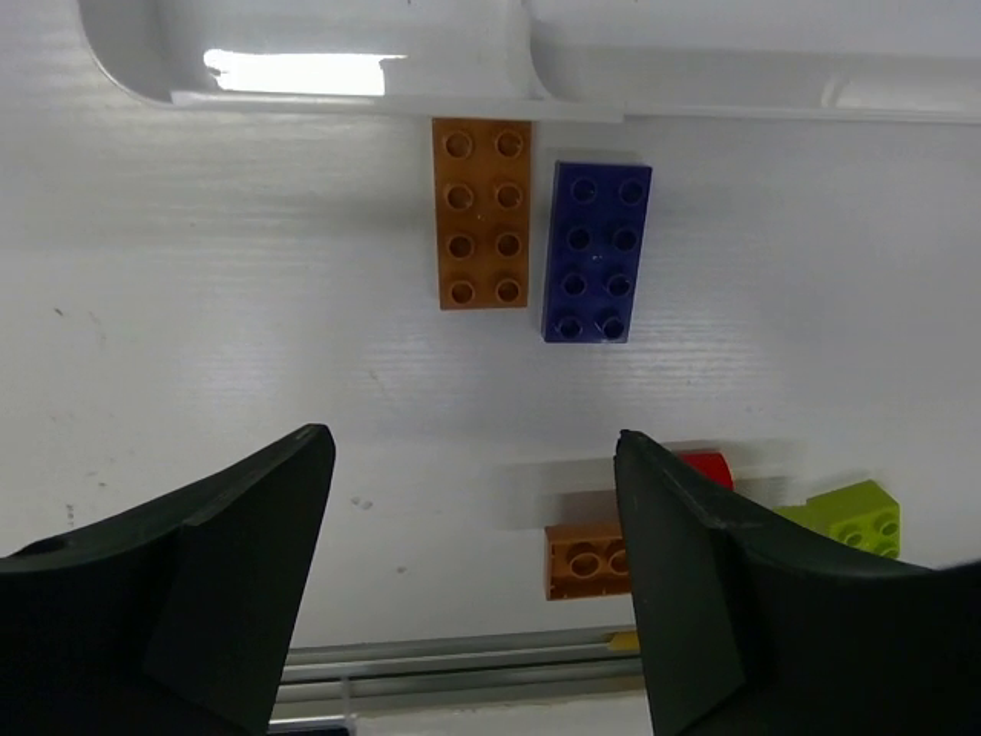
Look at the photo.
From the image, the width of the blue brick located at [597, 250] is estimated at 33 millimeters.
The actual length of the blue brick located at [597, 250] is close to 63 millimeters.
The distance from the tray located at [736, 85] to the desk located at [232, 307] is 188 millimeters.
